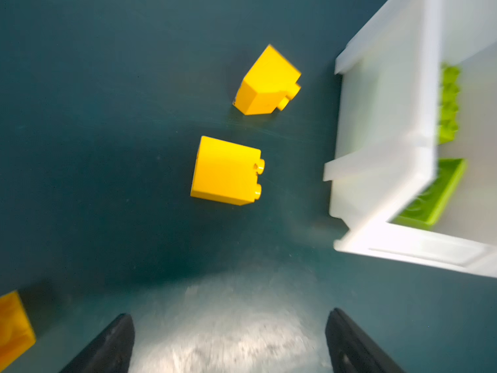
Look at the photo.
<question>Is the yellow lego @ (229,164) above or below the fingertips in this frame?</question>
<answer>In the frame, the yellow lego @ (229,164) is above the fingertips.</answer>
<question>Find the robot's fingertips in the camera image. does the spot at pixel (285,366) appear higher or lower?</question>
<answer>In the camera image, the spot at pixel (285,366) appears lower than the robot's fingertips.</answer>
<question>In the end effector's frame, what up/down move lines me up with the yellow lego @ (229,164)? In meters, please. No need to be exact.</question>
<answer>It's 0.04 m up.</answer>
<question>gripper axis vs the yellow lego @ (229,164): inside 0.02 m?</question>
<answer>No</answer>
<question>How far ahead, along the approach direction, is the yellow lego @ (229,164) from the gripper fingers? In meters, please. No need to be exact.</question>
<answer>Around 0.07 m to go.</answer>
